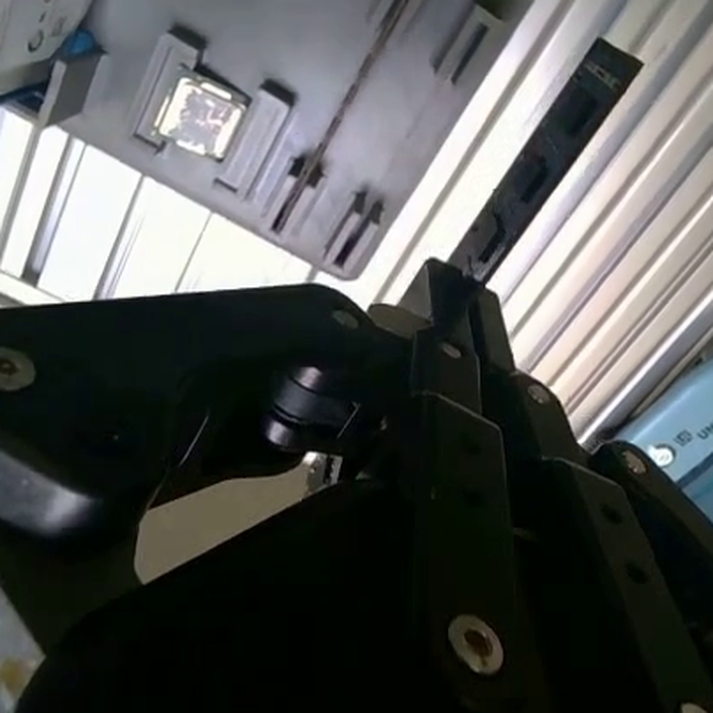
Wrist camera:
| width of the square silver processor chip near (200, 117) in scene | 3.4 centimeters. |
